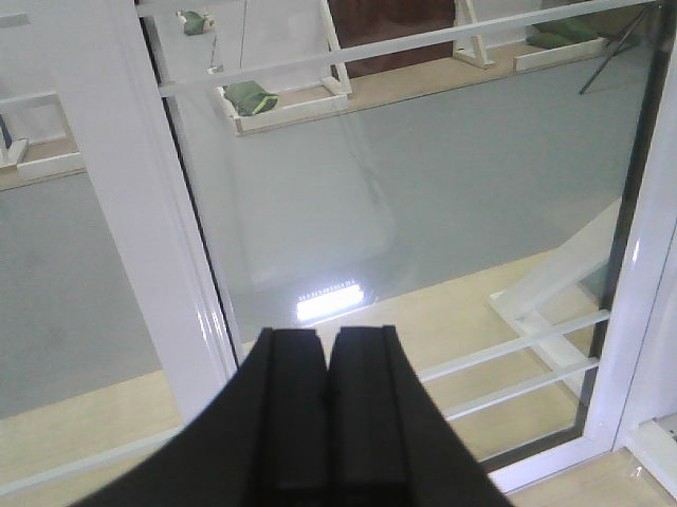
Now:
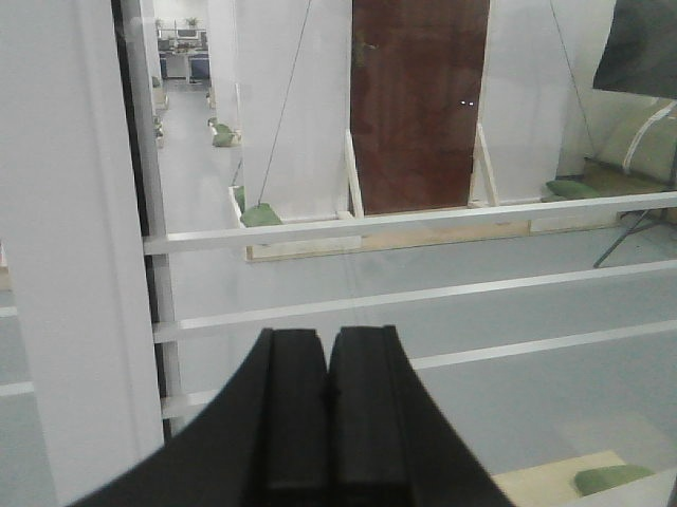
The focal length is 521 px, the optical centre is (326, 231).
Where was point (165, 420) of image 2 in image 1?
[166, 101]
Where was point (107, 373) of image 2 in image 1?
[107, 47]
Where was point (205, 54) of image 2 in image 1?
out of view
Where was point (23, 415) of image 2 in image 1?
[43, 100]
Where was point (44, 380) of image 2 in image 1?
[54, 55]
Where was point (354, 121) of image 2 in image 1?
out of view
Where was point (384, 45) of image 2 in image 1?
out of view
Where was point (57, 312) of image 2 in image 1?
out of view
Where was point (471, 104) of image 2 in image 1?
out of view
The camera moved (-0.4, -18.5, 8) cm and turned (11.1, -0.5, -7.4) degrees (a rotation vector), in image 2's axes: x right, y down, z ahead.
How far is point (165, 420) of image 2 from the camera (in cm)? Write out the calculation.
Match in image 1: (166, 101)
Lens distortion: small
Without the rotation = (166, 101) rotated by (-11.1, 0.5, 7.4) degrees = (187, 186)
Disparity in y = 186 - 420 = -234 px
Pixels from centre = 186 - 231 = -45 px
Depth = (focal length * move down - pixels from centre * move ahead) / disparity = (521 * (-18.5) - (-45) * 8) / (-234) = (-9638.5 - (-360)) / (-234) = -9278.5 / (-234) = 39.7 cm
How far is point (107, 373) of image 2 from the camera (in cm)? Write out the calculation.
Match in image 1: (107, 47)
Lens distortion: small
Without the rotation = (107, 47) rotated by (-11.1, 0.5, 7.4) degrees = (141, 130)
Disparity in y = 130 - 373 = -243 px
Pixels from centre = 130 - 231 = -101 px
Depth = (focal length * move down - pixels from centre * move ahead) / disparity = (521 * (-18.5) - (-101) * 8) / (-243) = (-9638.5 - (-808)) / (-243) = -8830.5 / (-243) = 36.3 cm
